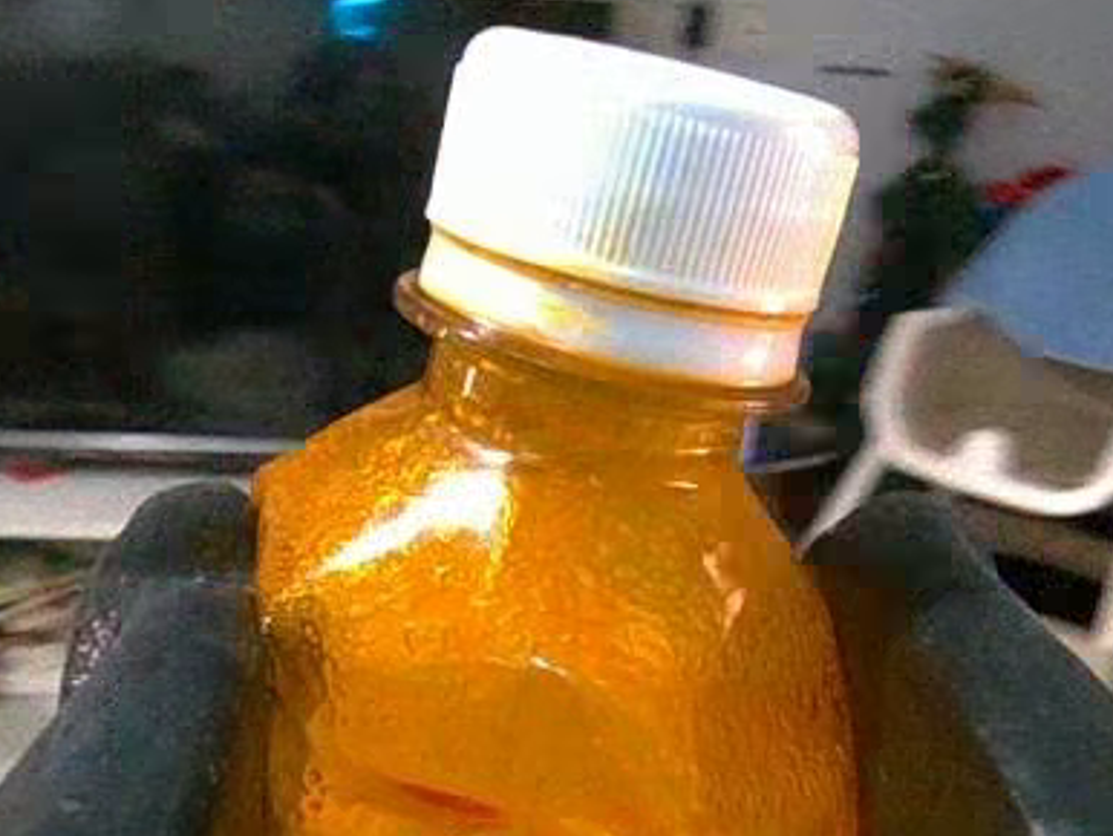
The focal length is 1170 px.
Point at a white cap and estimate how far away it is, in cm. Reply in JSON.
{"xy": [673, 183], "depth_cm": 6.8}
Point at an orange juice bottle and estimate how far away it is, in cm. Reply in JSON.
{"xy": [557, 742], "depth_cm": 7.4}
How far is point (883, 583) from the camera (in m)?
0.083
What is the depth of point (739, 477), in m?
0.083
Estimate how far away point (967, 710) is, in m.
0.070
